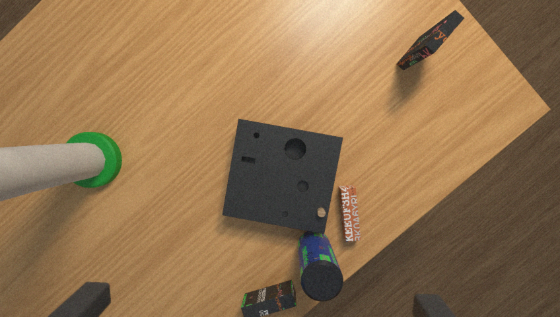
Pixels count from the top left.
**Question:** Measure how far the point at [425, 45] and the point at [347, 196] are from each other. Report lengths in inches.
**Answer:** 9.2

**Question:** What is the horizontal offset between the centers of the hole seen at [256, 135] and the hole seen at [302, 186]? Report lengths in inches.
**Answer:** 4.0

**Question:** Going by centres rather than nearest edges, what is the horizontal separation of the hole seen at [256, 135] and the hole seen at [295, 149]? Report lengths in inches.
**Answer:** 2.4

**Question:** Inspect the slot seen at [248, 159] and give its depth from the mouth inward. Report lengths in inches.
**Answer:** 0.4

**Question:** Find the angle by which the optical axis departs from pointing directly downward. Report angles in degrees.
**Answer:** 4

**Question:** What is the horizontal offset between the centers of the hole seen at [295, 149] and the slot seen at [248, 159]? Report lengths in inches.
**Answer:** 2.8

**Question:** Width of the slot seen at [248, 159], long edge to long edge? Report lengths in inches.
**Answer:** 0.3

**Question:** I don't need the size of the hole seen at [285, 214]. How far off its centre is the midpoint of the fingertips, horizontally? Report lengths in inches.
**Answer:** 2.4

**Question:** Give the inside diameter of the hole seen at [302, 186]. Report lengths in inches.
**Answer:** 0.7

